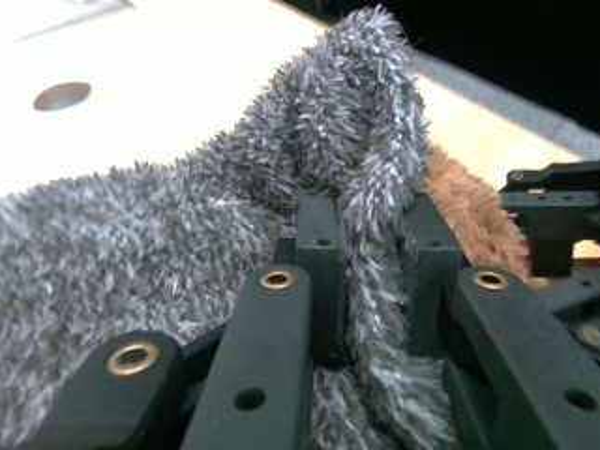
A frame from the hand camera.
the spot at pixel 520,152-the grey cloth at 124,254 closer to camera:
grey cloth at 124,254
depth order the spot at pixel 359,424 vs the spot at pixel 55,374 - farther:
spot at pixel 55,374
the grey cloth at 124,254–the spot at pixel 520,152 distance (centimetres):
30.5
